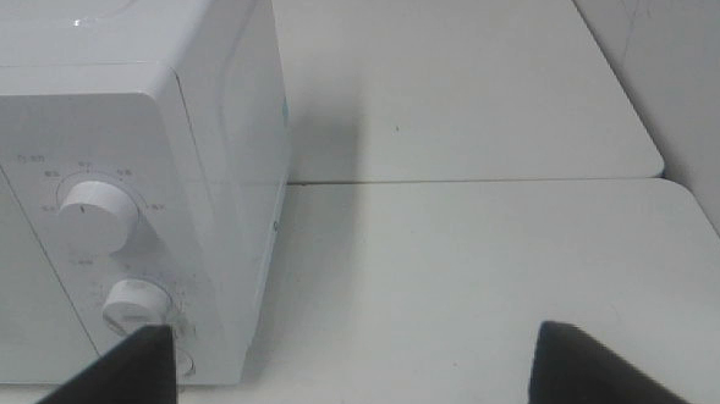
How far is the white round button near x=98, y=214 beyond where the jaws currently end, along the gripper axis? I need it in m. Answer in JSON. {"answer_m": 0.188}
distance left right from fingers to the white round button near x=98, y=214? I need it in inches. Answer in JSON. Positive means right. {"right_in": -4.9}
